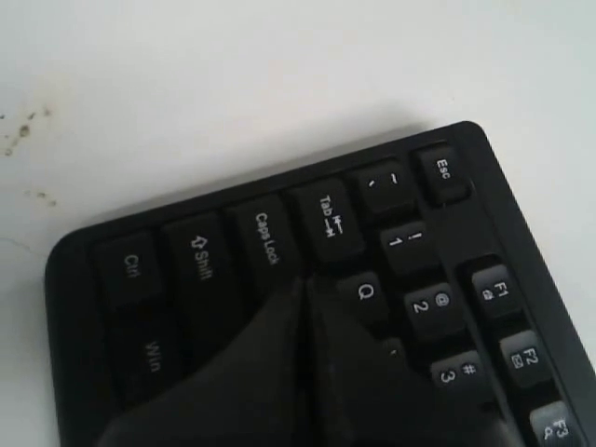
Prompt: Could you estimate how far point (x=419, y=363) is from the camera? Measure in inches. Just the number.
Response: 4.9

Prompt: Could you estimate how far the keyboard @ (x=447, y=168) is from the camera? Measure in inches. Just the number.
Response: 5.5

Prompt: Could you estimate how far point (x=417, y=304) is from the camera? Measure in inches. Just the number.
Response: 5.0

Prompt: Could you estimate how far point (x=101, y=244) is from the camera? Measure in inches. Just the number.
Response: 5.1

Prompt: Could you estimate how far point (x=478, y=382) is from the camera? Measure in inches. Just the number.
Response: 4.9

Prompt: Could you estimate how far point (x=509, y=284) is from the camera? Measure in inches. Just the number.
Response: 5.2

